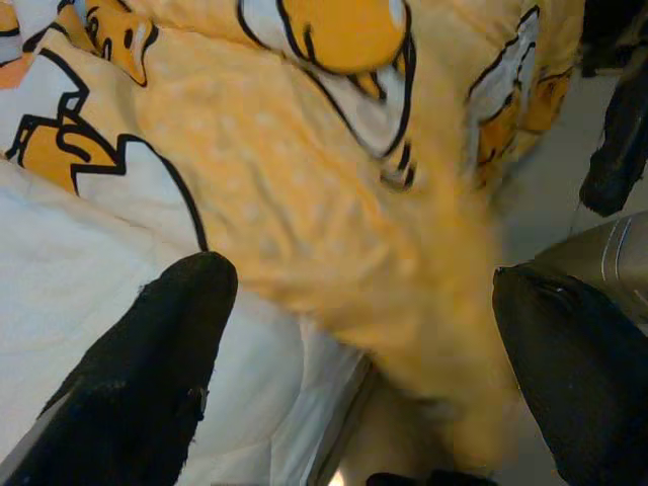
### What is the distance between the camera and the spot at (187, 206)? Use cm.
about 28.1 cm

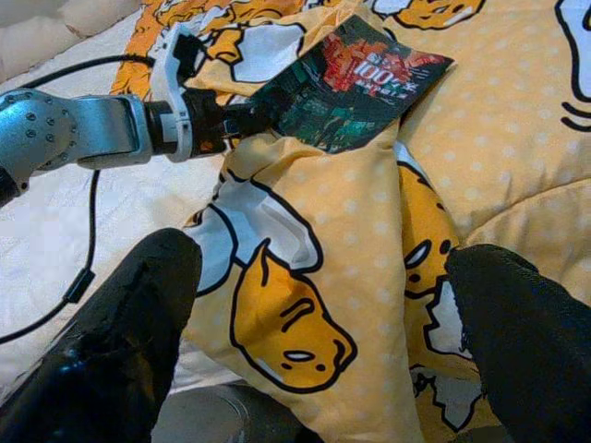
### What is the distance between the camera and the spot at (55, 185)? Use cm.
about 61.8 cm

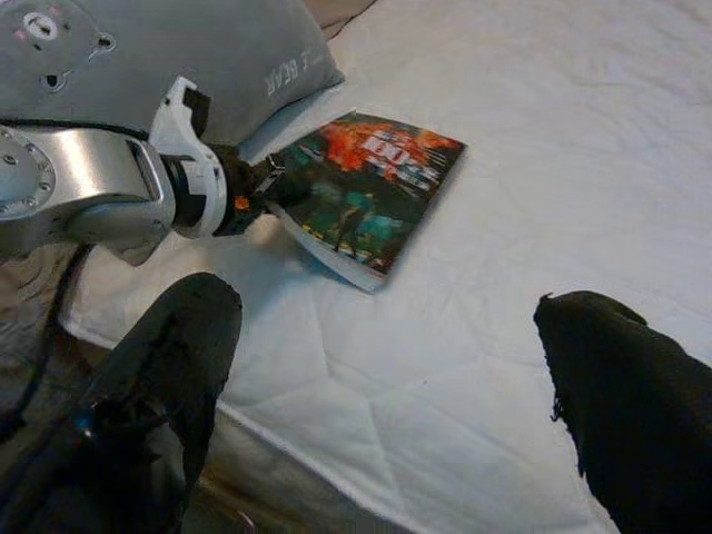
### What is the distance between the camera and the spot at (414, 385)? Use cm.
about 32.3 cm

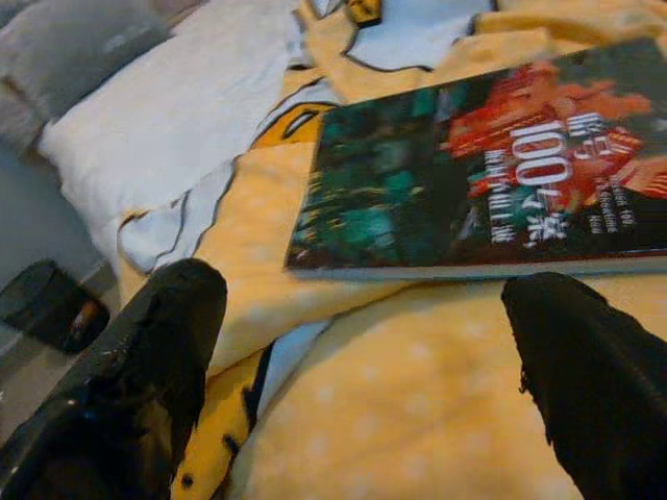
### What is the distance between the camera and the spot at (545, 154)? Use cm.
about 21.4 cm

